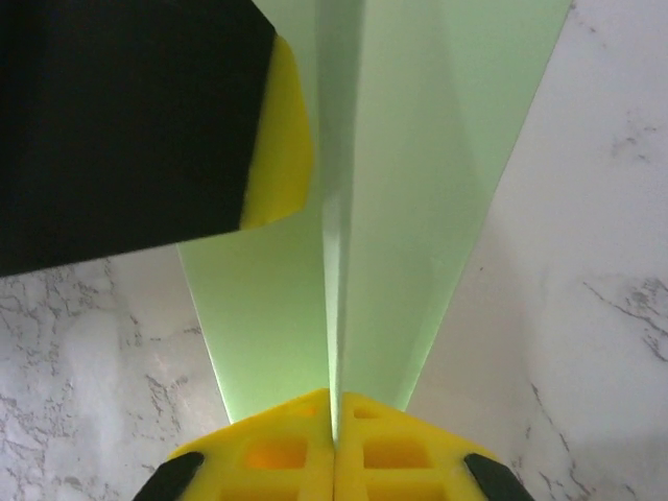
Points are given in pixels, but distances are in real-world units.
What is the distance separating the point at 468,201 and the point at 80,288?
11.9 centimetres

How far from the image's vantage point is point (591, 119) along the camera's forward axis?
10.8 cm

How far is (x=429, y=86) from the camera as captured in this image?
0.114m

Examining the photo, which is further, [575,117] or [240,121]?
[575,117]

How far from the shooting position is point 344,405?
0.081 metres

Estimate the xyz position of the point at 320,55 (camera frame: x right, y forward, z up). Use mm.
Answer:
(-4, 123, 59)

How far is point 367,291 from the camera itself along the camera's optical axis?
0.109 meters

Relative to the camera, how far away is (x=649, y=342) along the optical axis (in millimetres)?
96

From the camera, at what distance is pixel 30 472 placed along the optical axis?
4.71 inches

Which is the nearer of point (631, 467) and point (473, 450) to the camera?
point (473, 450)

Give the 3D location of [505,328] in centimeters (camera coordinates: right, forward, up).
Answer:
(4.3, 10.3, -1.9)

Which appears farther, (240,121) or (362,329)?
(362,329)

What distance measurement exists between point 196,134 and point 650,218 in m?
0.107

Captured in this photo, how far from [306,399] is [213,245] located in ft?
0.187

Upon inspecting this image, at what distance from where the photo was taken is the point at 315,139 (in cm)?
11.9

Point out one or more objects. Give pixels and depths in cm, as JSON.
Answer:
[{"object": "paper plane", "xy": [407, 209], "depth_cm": 11.1}]

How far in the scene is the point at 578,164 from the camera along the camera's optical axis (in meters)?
0.107

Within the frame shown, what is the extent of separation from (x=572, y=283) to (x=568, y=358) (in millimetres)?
18
